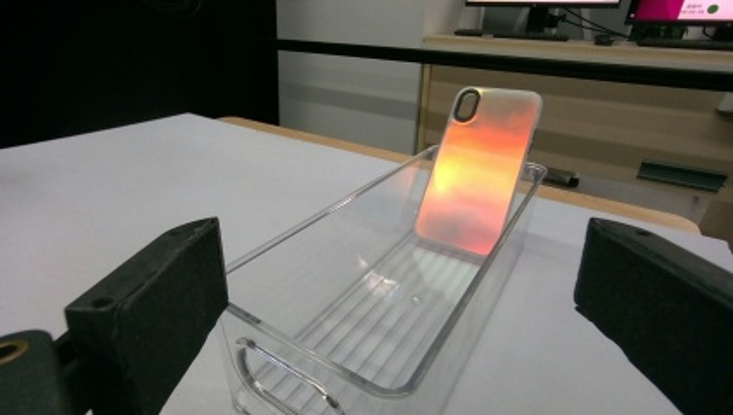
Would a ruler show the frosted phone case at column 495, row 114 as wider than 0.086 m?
No

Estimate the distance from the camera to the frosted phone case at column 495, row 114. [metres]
The frosted phone case at column 495, row 114 sits about 0.321 m away.

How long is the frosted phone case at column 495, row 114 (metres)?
Roughly 0.141 m.

